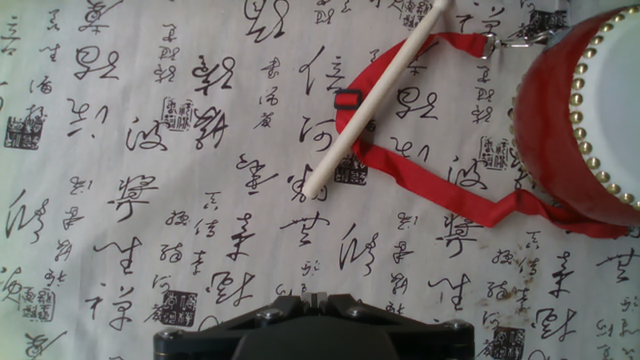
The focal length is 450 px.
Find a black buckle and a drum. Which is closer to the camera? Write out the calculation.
Black buckle: at (341, 91), depth: about 43.0 cm
Drum: at (574, 114), depth: about 33.4 cm
Comparison: 33.4 < 43.0
Answer: drum
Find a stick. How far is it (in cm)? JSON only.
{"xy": [416, 39], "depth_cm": 41.4}
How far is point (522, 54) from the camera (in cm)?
44.5
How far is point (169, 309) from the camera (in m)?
0.409
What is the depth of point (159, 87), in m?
0.425
